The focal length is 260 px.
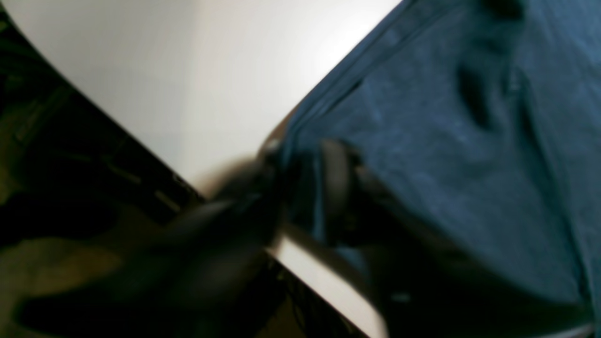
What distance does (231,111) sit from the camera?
129 millimetres

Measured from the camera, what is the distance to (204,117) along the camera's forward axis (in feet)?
0.41

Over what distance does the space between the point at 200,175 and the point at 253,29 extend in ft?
0.26

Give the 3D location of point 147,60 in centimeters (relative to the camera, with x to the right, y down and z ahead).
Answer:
(-7.4, -5.2, 11.9)

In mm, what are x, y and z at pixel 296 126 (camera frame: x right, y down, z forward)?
(-4, -23, 130)

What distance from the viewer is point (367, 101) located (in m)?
0.13

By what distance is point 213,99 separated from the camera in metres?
0.13

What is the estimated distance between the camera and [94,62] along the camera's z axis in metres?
0.11

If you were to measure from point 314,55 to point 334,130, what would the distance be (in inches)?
1.68

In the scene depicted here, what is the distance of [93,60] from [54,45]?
0.02m

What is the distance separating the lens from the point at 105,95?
0.12 m

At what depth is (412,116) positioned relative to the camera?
0.459 ft

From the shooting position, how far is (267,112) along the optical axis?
133mm

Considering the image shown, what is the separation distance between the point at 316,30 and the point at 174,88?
0.257ft

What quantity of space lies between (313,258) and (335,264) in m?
0.01

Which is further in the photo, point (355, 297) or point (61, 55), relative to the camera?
point (355, 297)

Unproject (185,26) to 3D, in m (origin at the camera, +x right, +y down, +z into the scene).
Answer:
(-0.057, -0.069, 0.121)

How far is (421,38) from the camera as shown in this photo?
0.450ft

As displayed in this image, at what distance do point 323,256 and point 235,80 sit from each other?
0.10 meters
